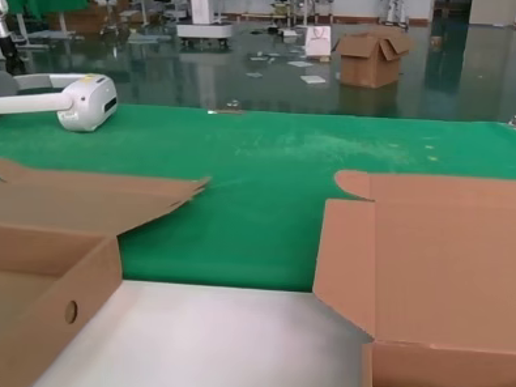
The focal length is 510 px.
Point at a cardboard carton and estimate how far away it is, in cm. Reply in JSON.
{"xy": [372, 54], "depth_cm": 346.8}
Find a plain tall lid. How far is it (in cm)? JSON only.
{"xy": [460, 263], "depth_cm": 40.8}
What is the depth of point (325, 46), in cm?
428.5
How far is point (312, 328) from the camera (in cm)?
43.9
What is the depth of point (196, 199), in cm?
62.7
